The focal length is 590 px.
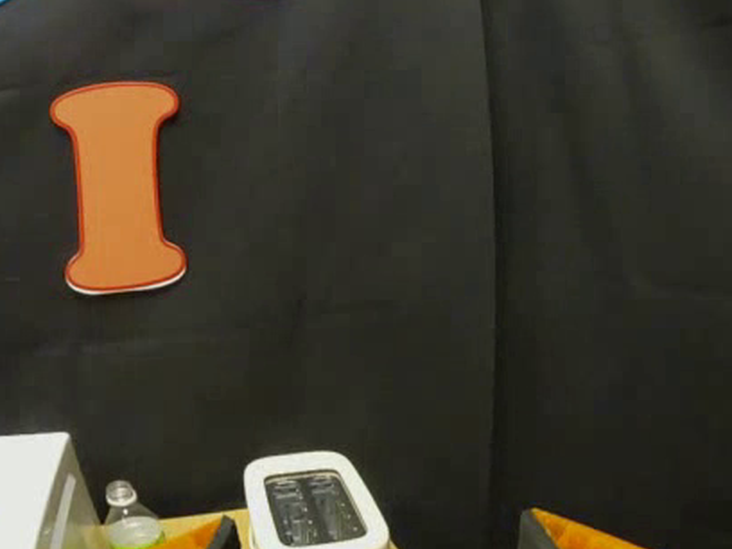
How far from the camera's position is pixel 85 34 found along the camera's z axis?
0.624 meters

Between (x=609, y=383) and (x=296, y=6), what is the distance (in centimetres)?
75.0

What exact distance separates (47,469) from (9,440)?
0.337 feet

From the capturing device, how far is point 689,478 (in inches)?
24.69

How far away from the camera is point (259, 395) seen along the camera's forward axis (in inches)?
30.91

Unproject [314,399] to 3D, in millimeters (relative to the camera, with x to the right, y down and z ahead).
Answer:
(-74, 206, 811)

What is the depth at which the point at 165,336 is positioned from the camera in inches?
28.76

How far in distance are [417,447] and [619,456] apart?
12.56 inches

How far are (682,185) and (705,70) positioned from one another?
0.168m

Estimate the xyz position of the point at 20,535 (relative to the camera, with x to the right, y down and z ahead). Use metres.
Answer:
(-0.260, 0.224, 0.332)

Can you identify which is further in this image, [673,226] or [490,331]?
[490,331]

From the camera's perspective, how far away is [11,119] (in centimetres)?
60.7

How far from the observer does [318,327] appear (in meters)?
0.798

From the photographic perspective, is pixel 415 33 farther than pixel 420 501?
No

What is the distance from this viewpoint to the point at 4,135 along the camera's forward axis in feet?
1.991

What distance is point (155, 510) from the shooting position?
751mm

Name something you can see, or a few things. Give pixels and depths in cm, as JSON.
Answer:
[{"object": "white toaster", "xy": [316, 544], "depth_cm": 46.3}, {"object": "small bottle", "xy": [128, 522], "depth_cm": 47.6}]

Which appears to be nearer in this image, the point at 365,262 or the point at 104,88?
the point at 104,88
